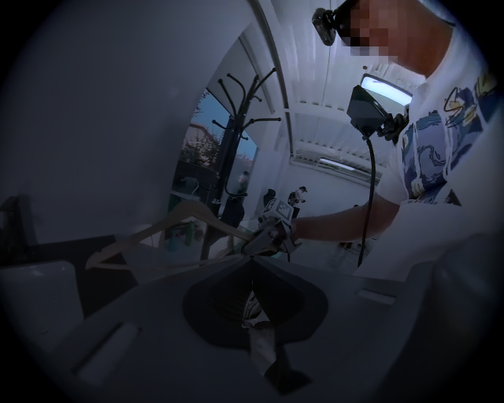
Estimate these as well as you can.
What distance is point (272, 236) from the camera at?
Somewhere near 1.0ft.

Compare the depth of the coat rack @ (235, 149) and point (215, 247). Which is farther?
Point (215, 247), by depth.

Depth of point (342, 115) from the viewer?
Estimated at 5.0ft.

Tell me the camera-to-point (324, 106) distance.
Estimated at 5.3ft.

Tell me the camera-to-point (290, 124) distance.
I'd estimate 7.7ft.

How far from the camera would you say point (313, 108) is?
Roughly 5.5ft from the viewpoint.

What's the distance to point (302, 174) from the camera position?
Looks like 13.1ft.

